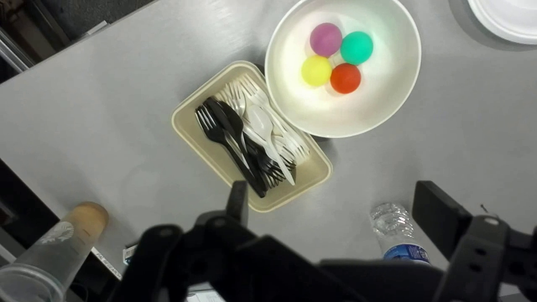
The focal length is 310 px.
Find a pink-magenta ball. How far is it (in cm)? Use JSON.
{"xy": [325, 39], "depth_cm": 37.0}
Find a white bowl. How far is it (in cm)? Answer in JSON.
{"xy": [390, 98], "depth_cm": 38.4}
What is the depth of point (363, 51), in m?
0.37
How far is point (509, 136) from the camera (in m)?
0.46
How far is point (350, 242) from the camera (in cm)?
57.6
